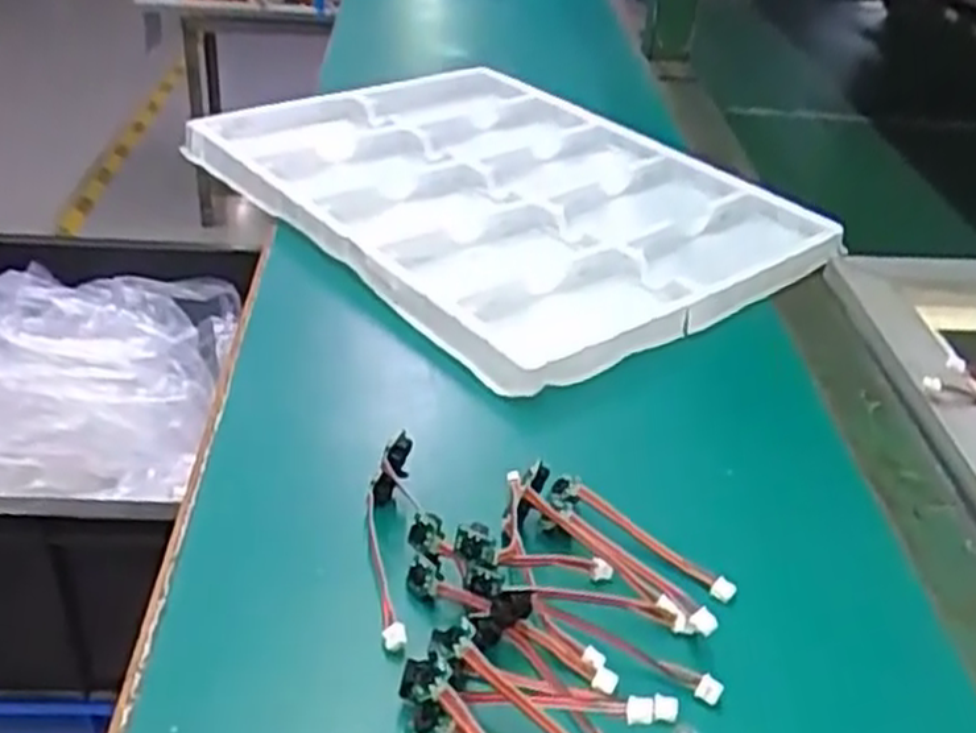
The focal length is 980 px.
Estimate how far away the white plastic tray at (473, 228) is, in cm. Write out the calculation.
Opposite edges: (184, 146), (839, 249)
Real size ≈ 45.5 cm
Size in the image = √((839 − 184)² + (249 − 146)²) = 663 px
Distance = focal length × real size / size in the image = 980 × 45.5 / 663 = 67.3 cm
